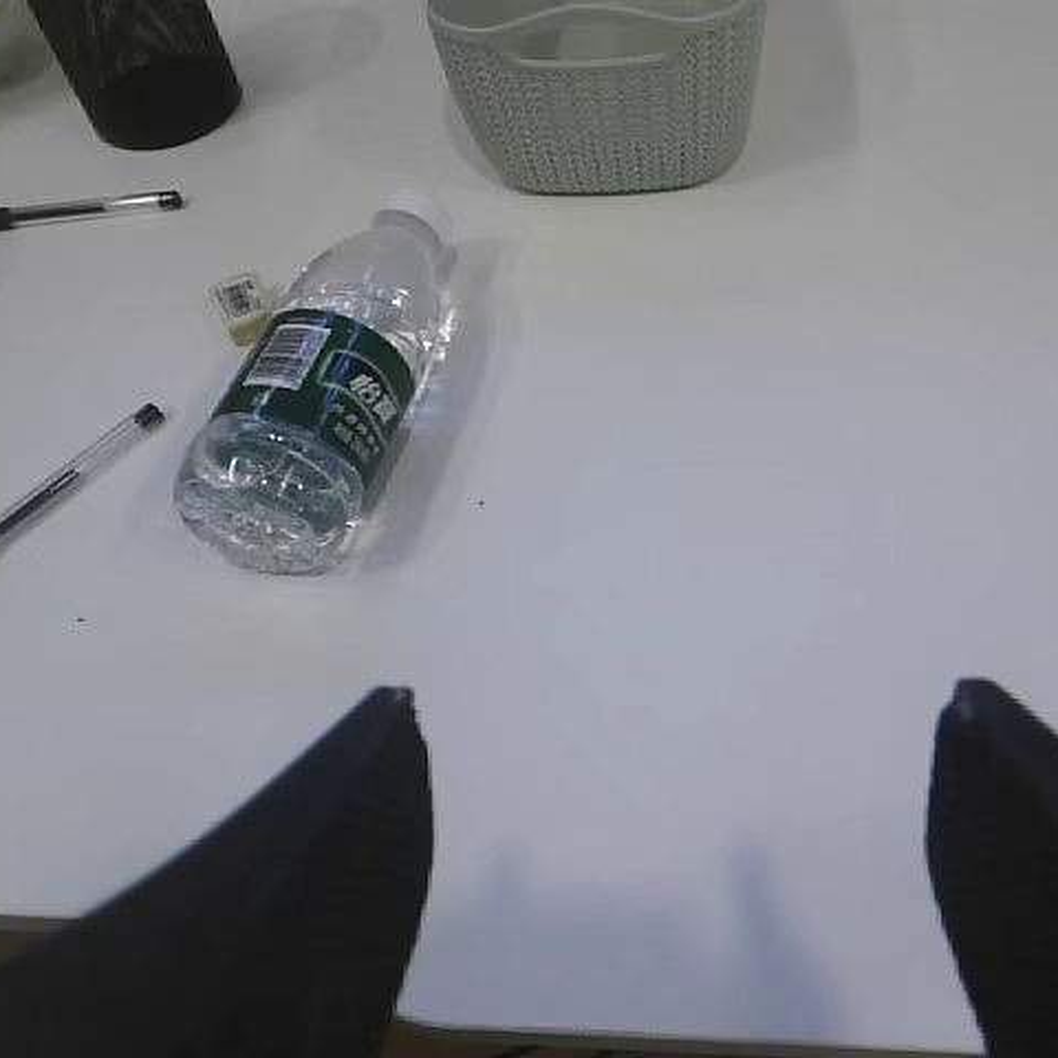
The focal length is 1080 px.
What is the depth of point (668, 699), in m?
0.361
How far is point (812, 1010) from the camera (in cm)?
30.2
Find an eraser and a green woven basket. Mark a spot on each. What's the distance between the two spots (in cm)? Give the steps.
Eraser: pixel (241, 300), depth ≈ 48.1 cm
Green woven basket: pixel (596, 100), depth ≈ 47.7 cm
Offset in the image plane ≈ 18.0 cm
Depth offset = 48.1 - 47.7 = 0.4 cm
Total distance = √(offset in the image plane² + depth offset²) = √(18.0² + 0.4²) = 18.0 cm
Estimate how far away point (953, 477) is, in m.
0.410
